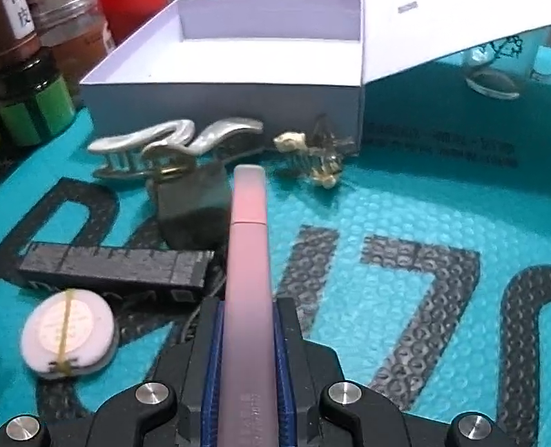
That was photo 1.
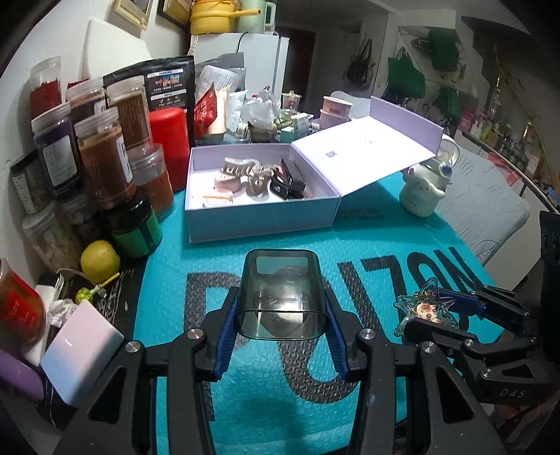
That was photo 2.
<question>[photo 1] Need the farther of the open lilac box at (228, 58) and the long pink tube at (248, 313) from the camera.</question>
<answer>The open lilac box sits farther back.</answer>
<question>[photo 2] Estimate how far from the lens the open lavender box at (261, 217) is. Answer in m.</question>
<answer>Depth: 0.293m.</answer>
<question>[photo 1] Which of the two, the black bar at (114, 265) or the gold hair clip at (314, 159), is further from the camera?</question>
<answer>The more distant is the gold hair clip.</answer>
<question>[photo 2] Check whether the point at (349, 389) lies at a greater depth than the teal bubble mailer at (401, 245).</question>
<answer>No</answer>
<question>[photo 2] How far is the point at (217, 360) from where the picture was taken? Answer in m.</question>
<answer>That's 0.069m.</answer>
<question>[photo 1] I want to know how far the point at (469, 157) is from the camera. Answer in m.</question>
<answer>Somewhere near 0.297m.</answer>
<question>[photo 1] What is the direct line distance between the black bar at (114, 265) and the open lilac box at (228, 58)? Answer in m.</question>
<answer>About 0.296m, straight-line.</answer>
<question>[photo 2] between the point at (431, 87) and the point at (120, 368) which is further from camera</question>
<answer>My answer is the point at (431, 87).</answer>
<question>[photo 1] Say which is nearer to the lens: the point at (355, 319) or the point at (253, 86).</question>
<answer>The nearer one is the point at (355, 319).</answer>
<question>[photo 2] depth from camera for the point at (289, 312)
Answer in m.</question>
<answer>It's 0.094m away.</answer>
